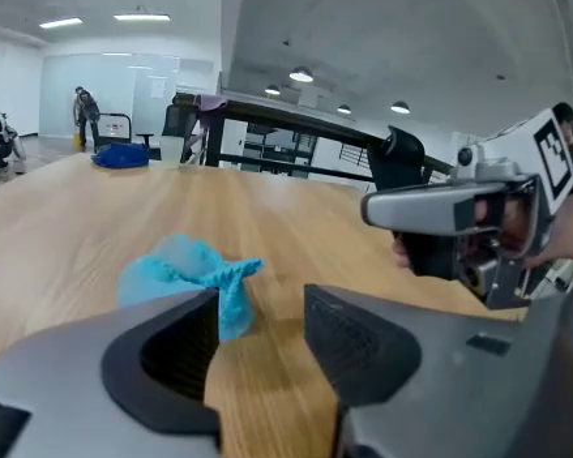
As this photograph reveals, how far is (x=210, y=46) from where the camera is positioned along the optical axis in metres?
3.11

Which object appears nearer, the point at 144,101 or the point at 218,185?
the point at 218,185

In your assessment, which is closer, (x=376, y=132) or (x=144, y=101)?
(x=144, y=101)

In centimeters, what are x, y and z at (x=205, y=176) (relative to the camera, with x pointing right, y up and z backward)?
(-24.0, 15.2, -53.9)

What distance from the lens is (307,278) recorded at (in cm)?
27.4

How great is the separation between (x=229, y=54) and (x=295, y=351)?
3.82 m

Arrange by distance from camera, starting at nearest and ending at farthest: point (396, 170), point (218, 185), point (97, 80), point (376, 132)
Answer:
point (218, 185), point (396, 170), point (97, 80), point (376, 132)

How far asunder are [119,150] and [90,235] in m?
0.38

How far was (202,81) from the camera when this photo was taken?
3.59m

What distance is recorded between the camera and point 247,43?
353.7 cm

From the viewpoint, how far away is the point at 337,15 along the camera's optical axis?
7.363 feet

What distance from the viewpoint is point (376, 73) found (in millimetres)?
4084

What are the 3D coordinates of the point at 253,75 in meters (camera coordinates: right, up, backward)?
(-1.001, 5.231, -5.385)

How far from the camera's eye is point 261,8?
2.26 m

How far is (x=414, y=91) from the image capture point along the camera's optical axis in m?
4.42

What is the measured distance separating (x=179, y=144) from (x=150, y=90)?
4815 millimetres

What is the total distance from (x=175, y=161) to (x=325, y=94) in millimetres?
6551
